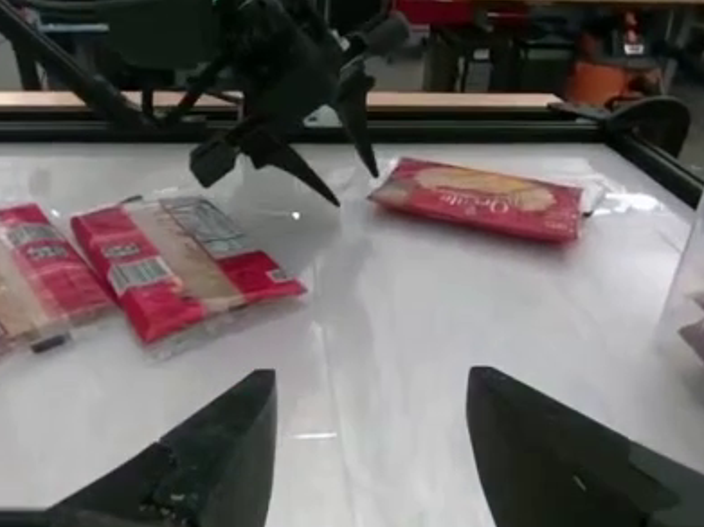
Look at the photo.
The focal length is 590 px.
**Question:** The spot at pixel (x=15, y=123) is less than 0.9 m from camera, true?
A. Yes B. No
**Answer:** A. Yes

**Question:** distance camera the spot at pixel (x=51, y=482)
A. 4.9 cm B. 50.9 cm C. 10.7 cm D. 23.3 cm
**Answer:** D. 23.3 cm

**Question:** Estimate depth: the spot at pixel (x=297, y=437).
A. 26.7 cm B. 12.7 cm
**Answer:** A. 26.7 cm

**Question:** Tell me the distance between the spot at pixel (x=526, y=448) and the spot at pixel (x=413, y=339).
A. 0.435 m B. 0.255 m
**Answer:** B. 0.255 m

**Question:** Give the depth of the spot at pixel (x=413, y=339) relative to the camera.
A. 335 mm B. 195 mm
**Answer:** A. 335 mm

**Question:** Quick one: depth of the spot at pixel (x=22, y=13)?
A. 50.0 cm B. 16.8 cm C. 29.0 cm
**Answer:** A. 50.0 cm

